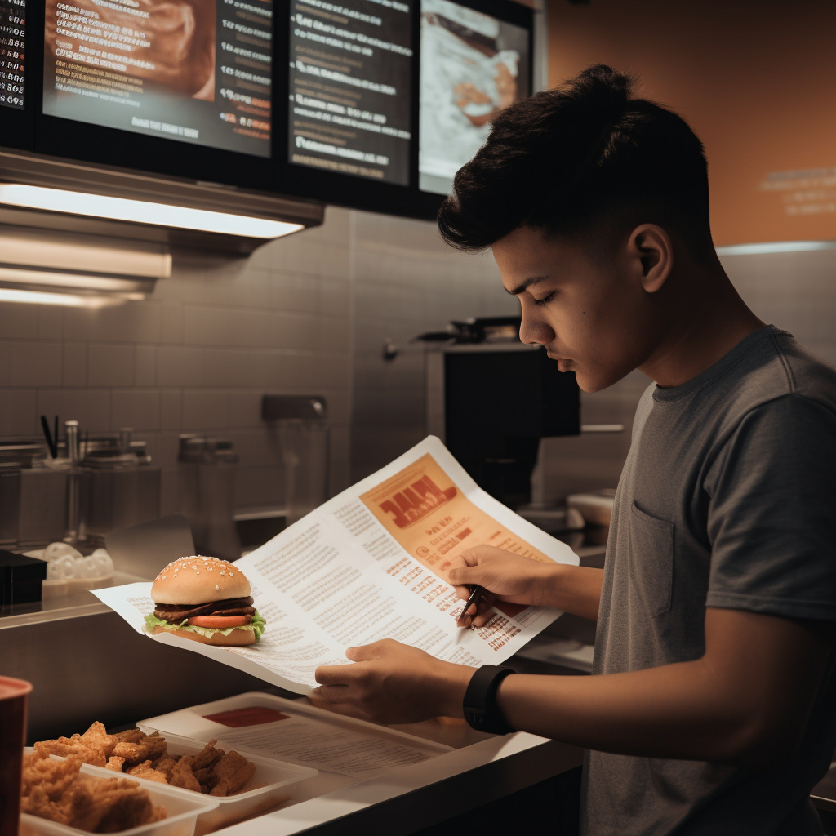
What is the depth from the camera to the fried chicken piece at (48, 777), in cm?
94.8
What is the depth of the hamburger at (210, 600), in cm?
117.1
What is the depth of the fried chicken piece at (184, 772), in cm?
103.5
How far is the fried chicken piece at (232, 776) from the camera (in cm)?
105.5
